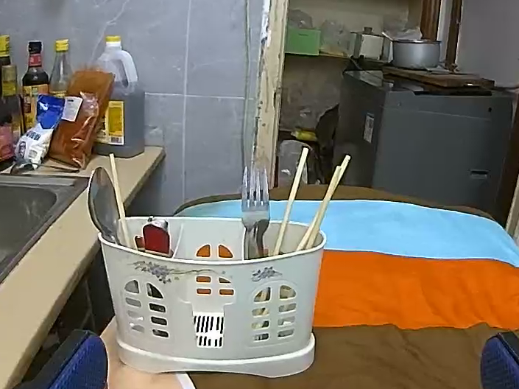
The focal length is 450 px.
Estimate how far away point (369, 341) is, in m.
0.441
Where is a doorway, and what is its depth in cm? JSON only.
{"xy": [411, 23], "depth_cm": 216.9}
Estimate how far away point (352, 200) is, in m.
0.732
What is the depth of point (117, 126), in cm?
86.5
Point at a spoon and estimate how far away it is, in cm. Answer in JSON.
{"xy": [101, 197], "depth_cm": 34.5}
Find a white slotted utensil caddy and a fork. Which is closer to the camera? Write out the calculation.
White slotted utensil caddy: pixel (213, 303), depth ≈ 34.9 cm
Fork: pixel (255, 201), depth ≈ 39.7 cm
Depths: 34.9 < 39.7
Closer: white slotted utensil caddy
